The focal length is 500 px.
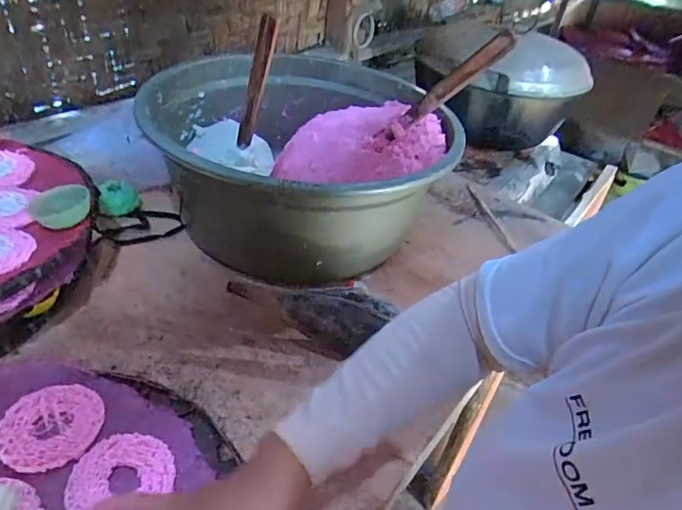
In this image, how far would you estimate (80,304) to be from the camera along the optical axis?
57.0 cm

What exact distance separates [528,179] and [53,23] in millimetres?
1098

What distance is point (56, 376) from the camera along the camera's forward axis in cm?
47.8

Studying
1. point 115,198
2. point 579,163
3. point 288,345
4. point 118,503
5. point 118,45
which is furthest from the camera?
point 579,163

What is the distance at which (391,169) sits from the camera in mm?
628

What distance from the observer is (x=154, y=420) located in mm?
459

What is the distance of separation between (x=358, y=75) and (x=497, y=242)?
354 millimetres

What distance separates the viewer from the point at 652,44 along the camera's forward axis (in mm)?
2047

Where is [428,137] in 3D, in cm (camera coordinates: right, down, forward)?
(11.4, -15.3, 65.3)

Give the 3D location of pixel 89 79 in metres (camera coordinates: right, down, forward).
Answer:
(-0.486, -0.339, 0.978)

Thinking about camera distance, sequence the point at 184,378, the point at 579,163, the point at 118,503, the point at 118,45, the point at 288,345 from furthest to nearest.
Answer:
the point at 579,163 > the point at 118,45 > the point at 288,345 > the point at 184,378 > the point at 118,503

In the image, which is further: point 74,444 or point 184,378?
point 184,378

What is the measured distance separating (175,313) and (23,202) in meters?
0.212

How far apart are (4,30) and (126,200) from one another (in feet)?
1.331

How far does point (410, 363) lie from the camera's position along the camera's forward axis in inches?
14.91

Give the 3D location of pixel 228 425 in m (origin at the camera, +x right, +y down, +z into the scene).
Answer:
(-0.107, 0.162, 0.478)

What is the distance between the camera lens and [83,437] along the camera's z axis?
43.7 centimetres

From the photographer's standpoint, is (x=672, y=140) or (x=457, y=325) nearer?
(x=457, y=325)

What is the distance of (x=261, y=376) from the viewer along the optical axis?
53.0 cm

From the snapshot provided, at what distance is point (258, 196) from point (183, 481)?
0.277 metres

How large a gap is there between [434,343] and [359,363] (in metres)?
0.059

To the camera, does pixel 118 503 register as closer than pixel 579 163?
Yes

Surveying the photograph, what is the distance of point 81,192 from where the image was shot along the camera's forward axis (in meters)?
0.558
